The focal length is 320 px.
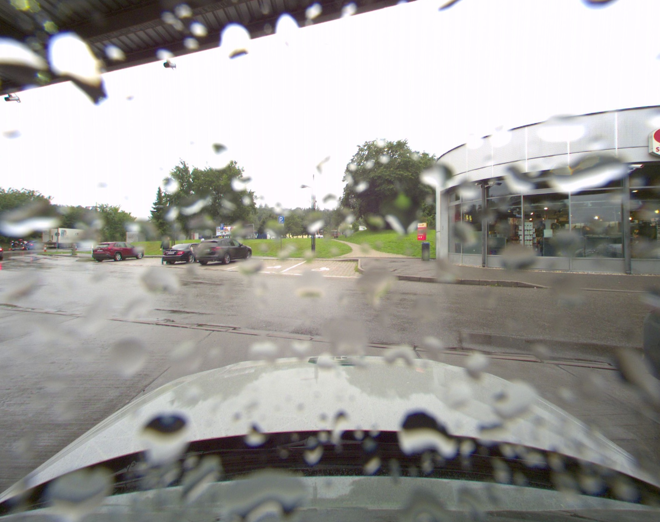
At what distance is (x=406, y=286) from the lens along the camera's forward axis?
958cm

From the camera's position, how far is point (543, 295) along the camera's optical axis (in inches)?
320

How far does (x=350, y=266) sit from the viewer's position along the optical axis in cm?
1642

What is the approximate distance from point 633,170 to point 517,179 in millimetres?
3663

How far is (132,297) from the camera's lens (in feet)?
29.2

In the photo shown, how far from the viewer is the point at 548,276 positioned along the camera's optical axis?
34.6 feet

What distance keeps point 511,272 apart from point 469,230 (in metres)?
9.80

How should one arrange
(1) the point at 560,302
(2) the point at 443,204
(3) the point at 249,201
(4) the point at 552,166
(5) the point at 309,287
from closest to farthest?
(1) the point at 560,302 < (5) the point at 309,287 < (4) the point at 552,166 < (2) the point at 443,204 < (3) the point at 249,201

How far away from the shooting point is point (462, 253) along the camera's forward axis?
1524cm

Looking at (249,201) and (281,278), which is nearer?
(281,278)

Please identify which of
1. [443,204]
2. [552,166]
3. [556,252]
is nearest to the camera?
[552,166]

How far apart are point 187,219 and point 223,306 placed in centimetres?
5568

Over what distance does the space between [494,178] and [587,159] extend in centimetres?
316

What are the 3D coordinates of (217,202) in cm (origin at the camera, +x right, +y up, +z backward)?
(-2011, 1031, -5706)

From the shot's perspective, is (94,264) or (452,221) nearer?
(452,221)

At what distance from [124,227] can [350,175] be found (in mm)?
59739

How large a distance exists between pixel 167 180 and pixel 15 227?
27981 millimetres

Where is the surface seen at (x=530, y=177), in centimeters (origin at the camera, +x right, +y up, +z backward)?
(773, 316, -1225)

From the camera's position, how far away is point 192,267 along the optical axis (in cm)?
1928

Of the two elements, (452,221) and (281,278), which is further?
(452,221)

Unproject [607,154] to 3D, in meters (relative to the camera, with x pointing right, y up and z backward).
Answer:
(9.28, 3.53, -10.55)

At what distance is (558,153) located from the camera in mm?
11244

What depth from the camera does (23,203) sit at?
58.9 m
